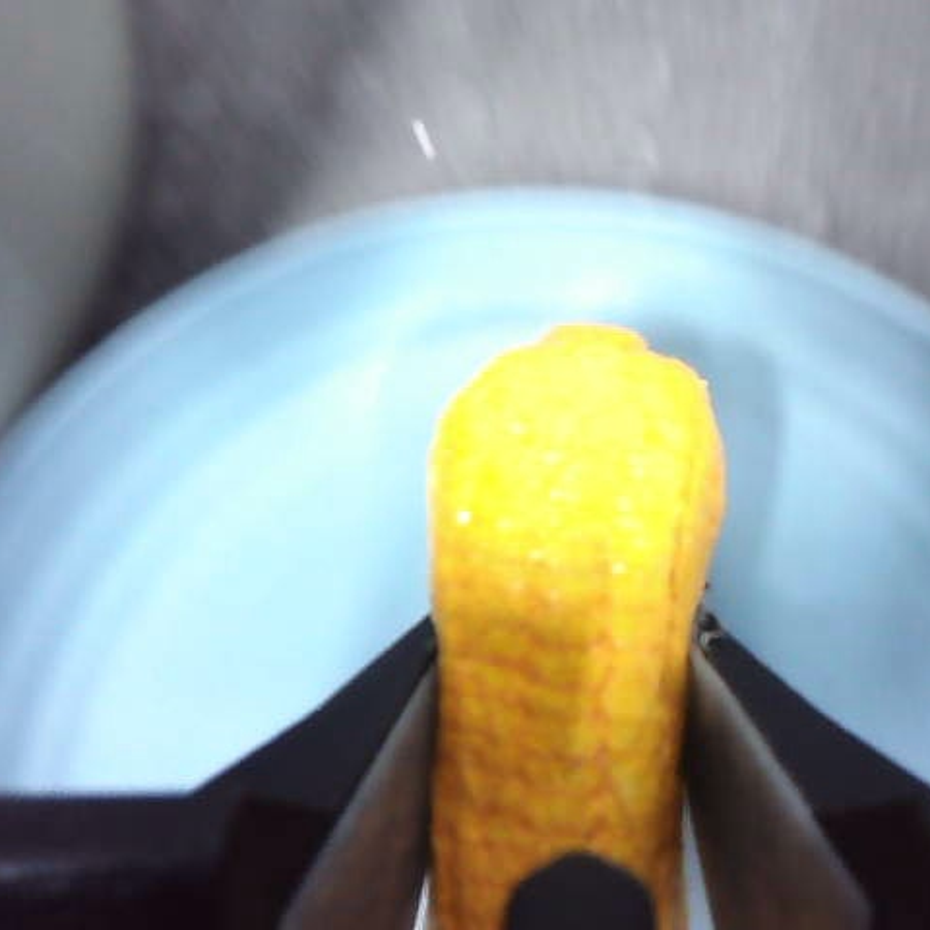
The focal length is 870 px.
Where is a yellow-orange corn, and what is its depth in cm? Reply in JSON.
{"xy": [574, 584], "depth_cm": 10.2}
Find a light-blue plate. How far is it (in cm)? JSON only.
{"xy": [183, 584], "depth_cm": 15.8}
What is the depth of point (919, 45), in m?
0.170
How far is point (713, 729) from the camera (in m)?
0.106
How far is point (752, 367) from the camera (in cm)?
14.7
